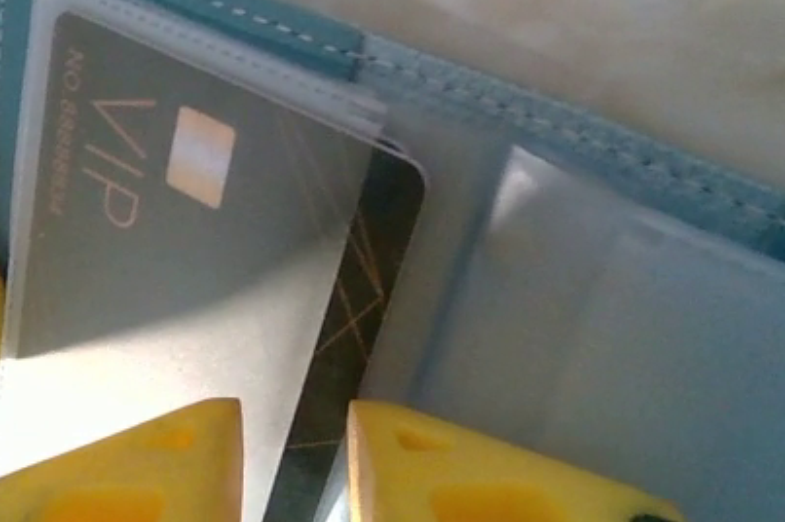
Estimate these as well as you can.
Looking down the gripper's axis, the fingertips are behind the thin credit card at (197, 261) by 0.013 metres.
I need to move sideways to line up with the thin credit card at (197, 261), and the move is 0.013 metres to the left.
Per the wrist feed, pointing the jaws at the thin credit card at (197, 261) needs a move up.
